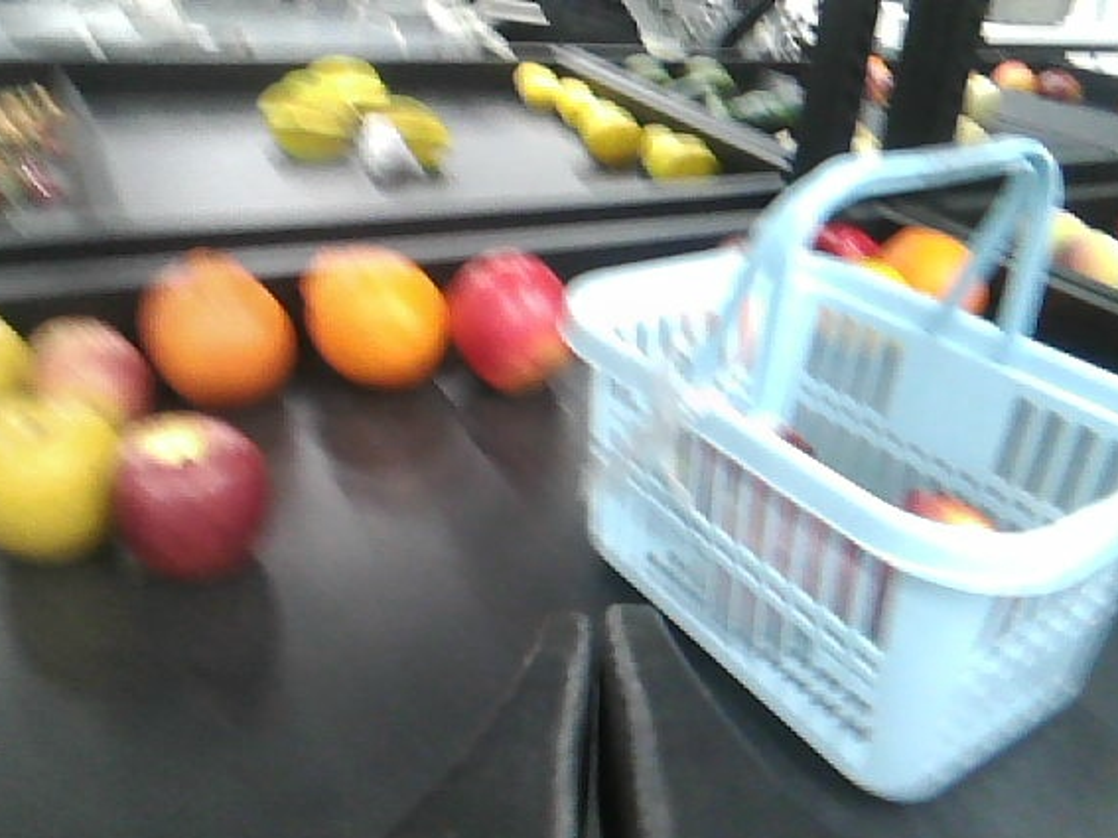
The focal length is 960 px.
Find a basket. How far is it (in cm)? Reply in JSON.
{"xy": [911, 641], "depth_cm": 37.6}
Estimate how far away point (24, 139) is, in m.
1.115
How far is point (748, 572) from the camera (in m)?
0.443
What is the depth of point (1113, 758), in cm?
46.2
